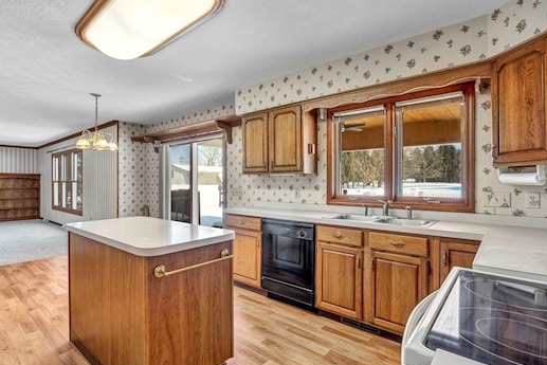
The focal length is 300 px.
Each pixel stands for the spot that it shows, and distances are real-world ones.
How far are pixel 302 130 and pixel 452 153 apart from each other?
4.56 ft

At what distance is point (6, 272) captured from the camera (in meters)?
3.88

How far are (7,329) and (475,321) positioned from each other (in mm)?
3304

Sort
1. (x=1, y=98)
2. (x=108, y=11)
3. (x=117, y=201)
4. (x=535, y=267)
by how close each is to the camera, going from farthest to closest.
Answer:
(x=117, y=201) → (x=1, y=98) → (x=108, y=11) → (x=535, y=267)

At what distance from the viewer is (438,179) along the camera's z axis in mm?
2788

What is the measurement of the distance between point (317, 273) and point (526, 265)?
1682 mm

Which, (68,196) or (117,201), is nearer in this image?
(117,201)

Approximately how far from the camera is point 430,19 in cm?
237

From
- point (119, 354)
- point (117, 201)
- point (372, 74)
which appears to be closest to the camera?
point (119, 354)

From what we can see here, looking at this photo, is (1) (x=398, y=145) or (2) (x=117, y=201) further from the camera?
(2) (x=117, y=201)

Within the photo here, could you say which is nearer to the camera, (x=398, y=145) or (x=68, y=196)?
(x=398, y=145)

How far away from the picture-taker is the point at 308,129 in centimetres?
333

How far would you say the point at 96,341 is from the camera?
187 centimetres

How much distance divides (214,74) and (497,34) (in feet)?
8.09

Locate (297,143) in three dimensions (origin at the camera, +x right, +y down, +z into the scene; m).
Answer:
(0.25, -0.42, 3.28)

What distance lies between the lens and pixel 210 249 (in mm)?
1776

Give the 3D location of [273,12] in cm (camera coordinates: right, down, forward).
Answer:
(-1, -119, 216)

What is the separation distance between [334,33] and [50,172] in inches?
366

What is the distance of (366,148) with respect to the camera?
127 inches

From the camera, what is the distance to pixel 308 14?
87.2 inches

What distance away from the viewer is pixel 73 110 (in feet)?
15.5

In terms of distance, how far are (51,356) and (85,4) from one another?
2459 mm

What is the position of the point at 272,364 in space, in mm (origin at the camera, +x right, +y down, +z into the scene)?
(-13, 1258, 2041)
